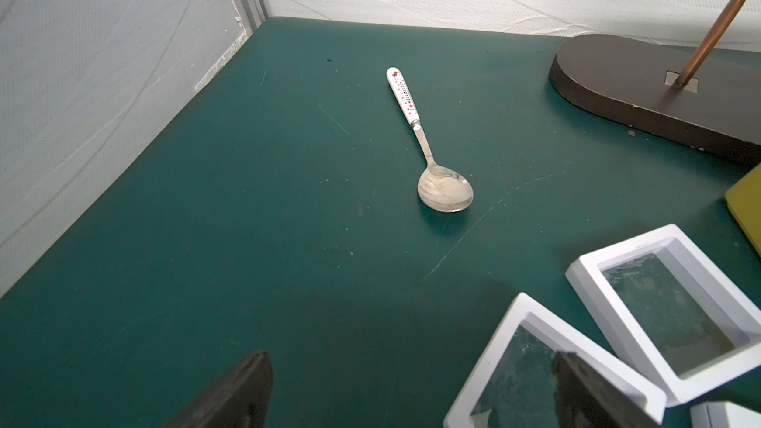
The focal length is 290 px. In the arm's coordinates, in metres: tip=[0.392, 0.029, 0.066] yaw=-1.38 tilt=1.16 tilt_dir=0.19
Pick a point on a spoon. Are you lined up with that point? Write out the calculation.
Spoon: pixel (444, 189)
Spot straight below the gripper: (413, 399)
Error right in the picture ≈ 0.021 m
Error up in the picture ≈ 0.109 m
Picture right, in the arm's axes = (cos(yaw), sin(yaw)) = (cos(-1.38), sin(-1.38)) = (0.190, -0.982)
Picture up, in the arm's axes = (-sin(yaw), cos(yaw)) = (0.982, 0.190)
Move = error right × picture right + error up × picture up = 0.021 × (0.190, -0.982) + 0.109 × (0.982, 0.190) = (0.111, 0.000) m
Target = tip + move = (0.392, 0.029) + (0.111, 0.000) = (0.503, 0.029) m
Length of the move = √(0.111² + 0.000²) = 0.111 m
Lined up (within 0.02 m)? 0.111 ≥ 0.02, so no
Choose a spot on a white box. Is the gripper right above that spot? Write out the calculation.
White box: pixel (726, 320)
Spot straight below the gripper: (413, 399)
Error right in the picture ≈ 0.158 m
Error up in the picture ≈ 0.029 m
Picture right, in the arm's axes = (cos(yaw), sin(yaw)) = (cos(-1.38), sin(-1.38)) = (0.190, -0.982)
Picture up, in the arm's axes = (-sin(yaw), cos(yaw)) = (0.982, 0.190)
Move = error right × picture right + error up × picture up = 0.158 × (0.190, -0.982) + 0.029 × (0.982, 0.190) = (0.058, -0.150) m
Target = tip + move = (0.392, 0.029) + (0.058, -0.150) = (0.450, -0.121) m
Length of the move = √(0.058² + (-0.150)²) = 0.161 m
Lined up (within 0.02 m)? 0.161 ≥ 0.02, so no
